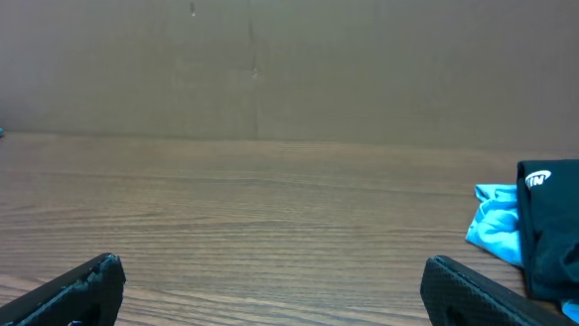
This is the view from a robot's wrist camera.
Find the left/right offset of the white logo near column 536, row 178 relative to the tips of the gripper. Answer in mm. Right: 290 mm
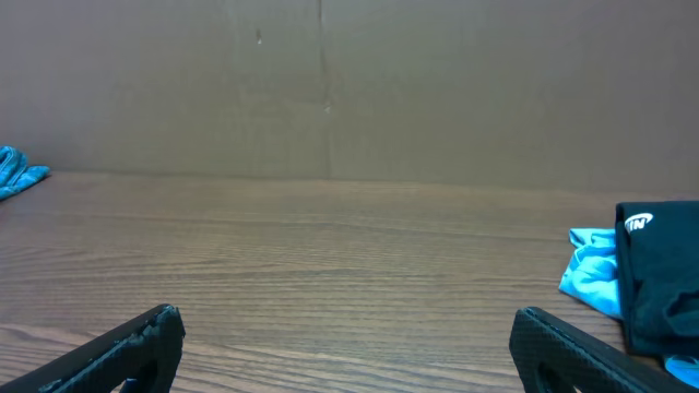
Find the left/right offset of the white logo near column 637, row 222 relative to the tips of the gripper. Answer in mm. Right: 290 mm
